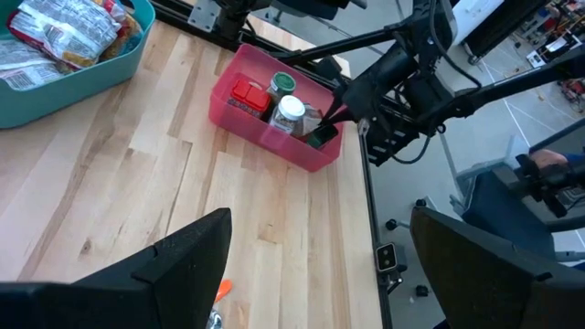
Q1. gap between jaw tips and the green-lidded jar at [283, 83], in centimeters?
A1. 44.0 centimeters.

